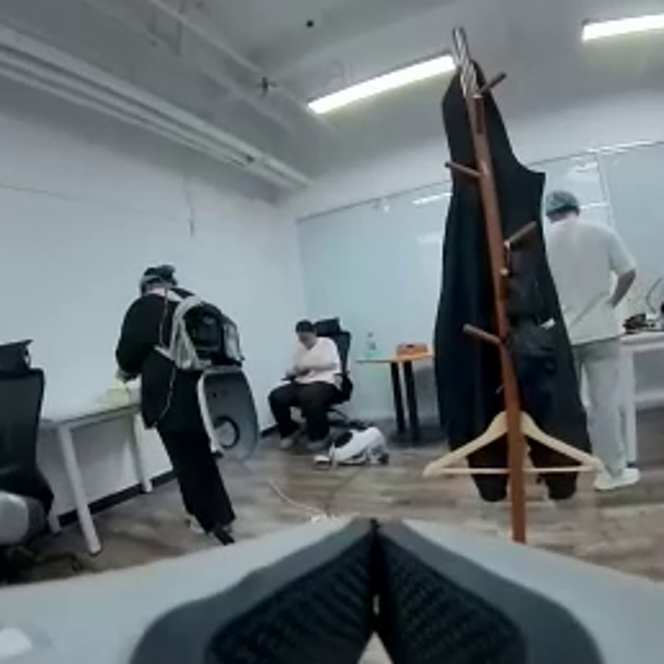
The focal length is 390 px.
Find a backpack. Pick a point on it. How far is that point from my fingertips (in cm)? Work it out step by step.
Where the fingertips would meet: pixel (344, 513), depth ≈ 10.7 cm
Backpack: pixel (202, 338), depth ≈ 184.8 cm
Forward = object depth - fingertip depth = 184.8 - 10.7 = 174.1 cm
Right of the fingertips ≈ -81.9 cm
Down from the fingertips ≈ -0.9 cm
Total distance = sqrt(forward^2 + right^2 + down^2) = sqrt(174.1^2 + (-81.9)^2 + (-0.9)^2) = 192.4 cm
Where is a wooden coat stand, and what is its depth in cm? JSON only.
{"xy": [518, 423], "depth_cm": 86.4}
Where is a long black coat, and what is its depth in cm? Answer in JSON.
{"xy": [467, 364], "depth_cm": 96.5}
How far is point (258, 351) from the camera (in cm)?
401.4
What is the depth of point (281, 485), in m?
2.63
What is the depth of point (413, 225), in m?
4.01
